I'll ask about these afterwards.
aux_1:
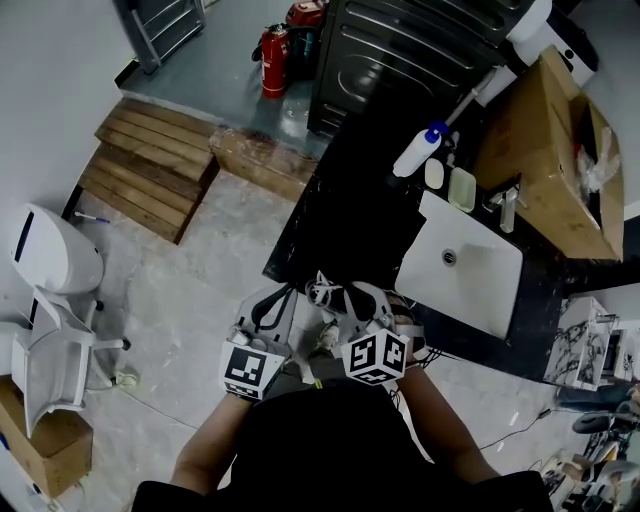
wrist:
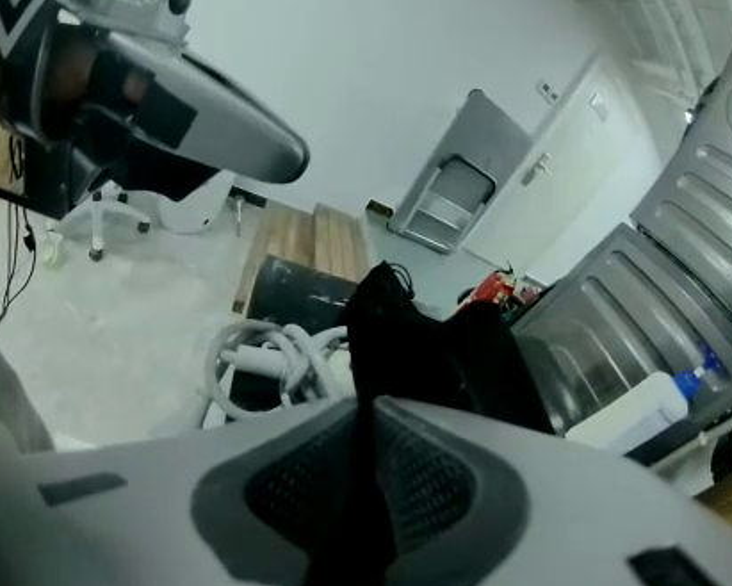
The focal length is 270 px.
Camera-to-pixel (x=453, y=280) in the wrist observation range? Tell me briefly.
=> Roughly 198 cm from the viewpoint.
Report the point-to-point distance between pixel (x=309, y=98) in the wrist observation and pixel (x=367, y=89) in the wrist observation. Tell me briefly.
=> Looks like 38 cm.
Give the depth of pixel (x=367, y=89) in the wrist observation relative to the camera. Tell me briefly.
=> Roughly 141 cm.
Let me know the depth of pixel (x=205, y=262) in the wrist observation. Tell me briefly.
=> Approximately 127 cm.
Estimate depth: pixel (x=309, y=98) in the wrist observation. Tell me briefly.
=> It's 140 cm away.
